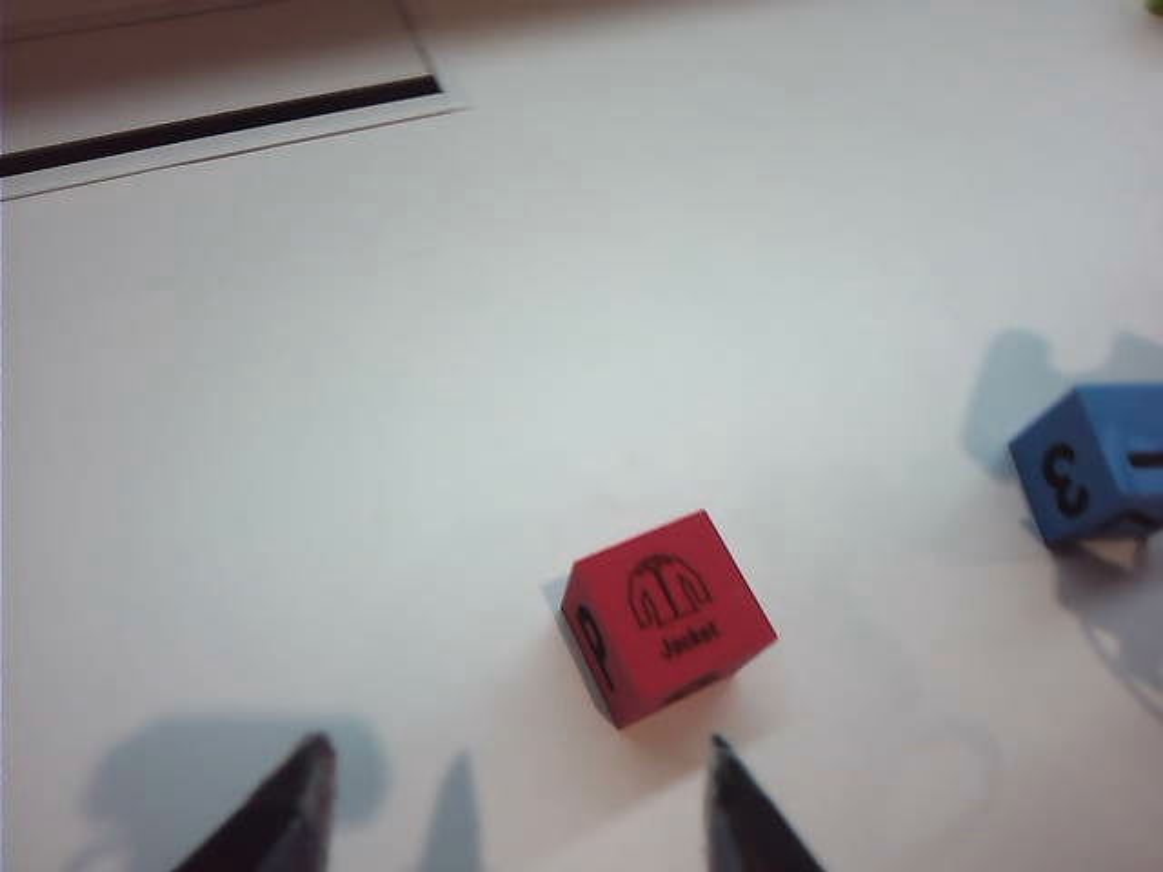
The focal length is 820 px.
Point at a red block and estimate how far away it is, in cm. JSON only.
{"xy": [664, 616], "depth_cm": 26.8}
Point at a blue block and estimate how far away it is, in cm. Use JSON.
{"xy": [1087, 462], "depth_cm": 33.3}
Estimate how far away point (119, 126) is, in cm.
40.6
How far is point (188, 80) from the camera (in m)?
0.426
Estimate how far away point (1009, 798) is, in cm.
30.5
